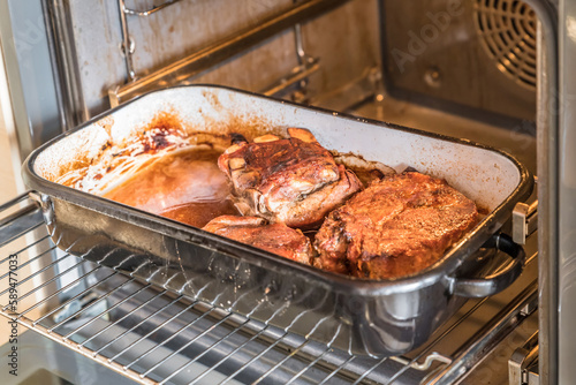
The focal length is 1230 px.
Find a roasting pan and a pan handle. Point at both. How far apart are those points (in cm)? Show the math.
Roasting pan: pixel (268, 272), depth: about 90.5 cm
Pan handle: pixel (495, 278), depth: about 88.4 cm
Gap in the image plane: about 16.3 cm
Depth gap = 90.5 - 88.4 = 2.1 cm
Distance = sqrt(gap in the image plane^2 + depth gap^2) = sqrt(16.3^2 + 2.1^2) = 16.4 cm
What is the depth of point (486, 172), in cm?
101.3
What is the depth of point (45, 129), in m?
1.151
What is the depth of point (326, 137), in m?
1.119
